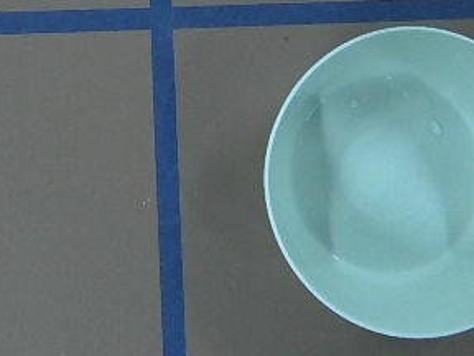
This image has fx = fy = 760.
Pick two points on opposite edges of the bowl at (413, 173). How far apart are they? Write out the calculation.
Real size ≈ 12.3 cm
Edge pixels: (414, 27), (414, 337)
Apparent size = 337 - 27 = 310 px
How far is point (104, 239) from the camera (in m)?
0.336
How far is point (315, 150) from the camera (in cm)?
34.1
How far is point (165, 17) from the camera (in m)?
0.343
